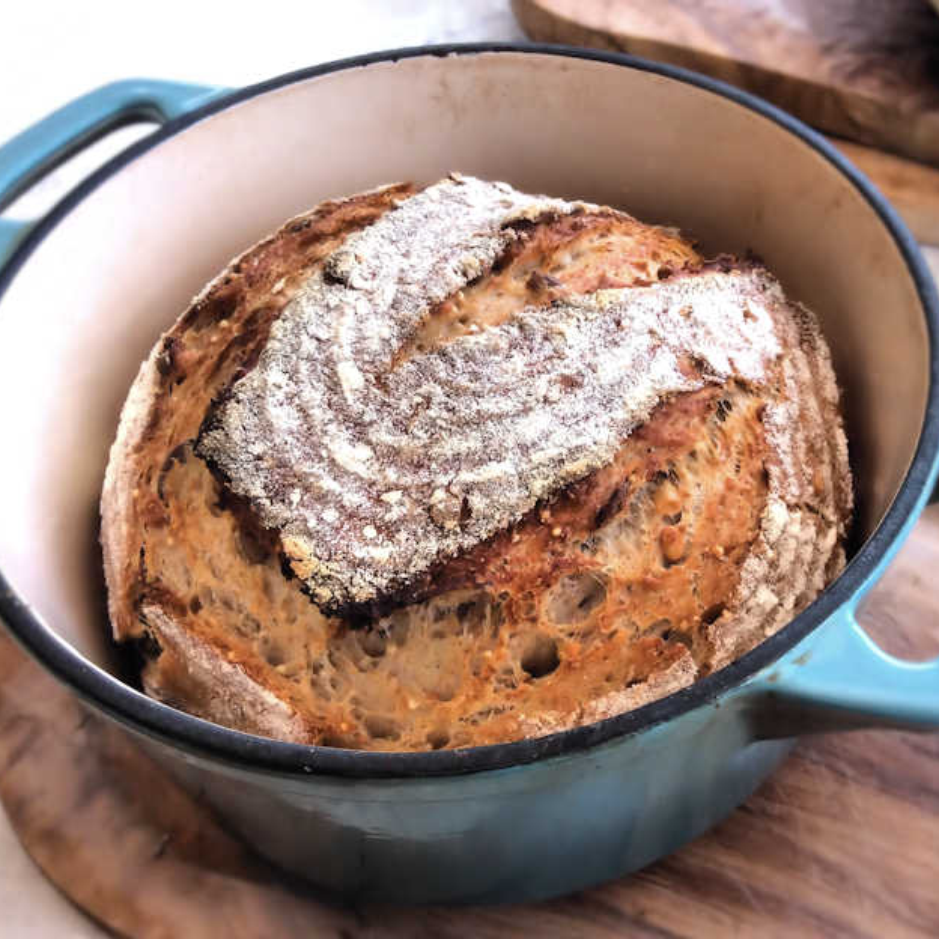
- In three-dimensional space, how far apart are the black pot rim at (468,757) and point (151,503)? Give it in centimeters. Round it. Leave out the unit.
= 14
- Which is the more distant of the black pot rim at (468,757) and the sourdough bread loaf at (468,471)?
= sourdough bread loaf
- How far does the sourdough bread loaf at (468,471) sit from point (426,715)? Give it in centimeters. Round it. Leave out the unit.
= 6
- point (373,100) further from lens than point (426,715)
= yes
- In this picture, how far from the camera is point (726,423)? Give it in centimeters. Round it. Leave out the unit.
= 46
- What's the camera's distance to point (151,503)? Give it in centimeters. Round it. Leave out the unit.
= 46
